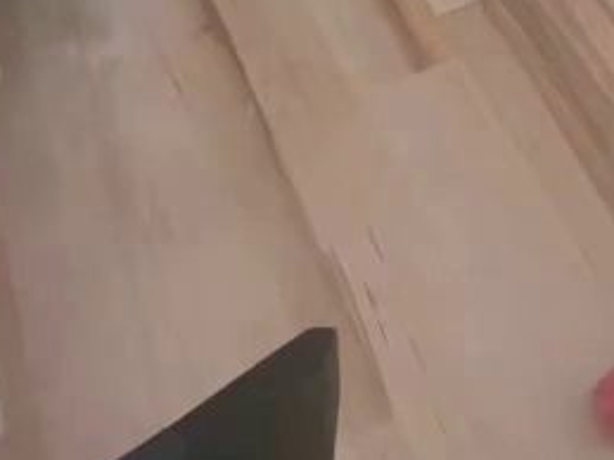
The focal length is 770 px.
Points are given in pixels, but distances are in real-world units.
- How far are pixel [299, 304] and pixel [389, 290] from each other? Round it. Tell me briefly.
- 4 cm
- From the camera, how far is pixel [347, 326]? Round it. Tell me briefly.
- Somewhere near 30 cm.
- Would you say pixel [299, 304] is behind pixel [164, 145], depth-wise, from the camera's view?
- no
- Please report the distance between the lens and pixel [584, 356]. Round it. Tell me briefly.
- 27 cm or so.
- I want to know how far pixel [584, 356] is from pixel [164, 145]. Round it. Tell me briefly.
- 20 cm or so.
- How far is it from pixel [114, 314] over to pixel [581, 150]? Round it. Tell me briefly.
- Approximately 20 cm.
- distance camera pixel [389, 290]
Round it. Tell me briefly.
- Approximately 30 cm.
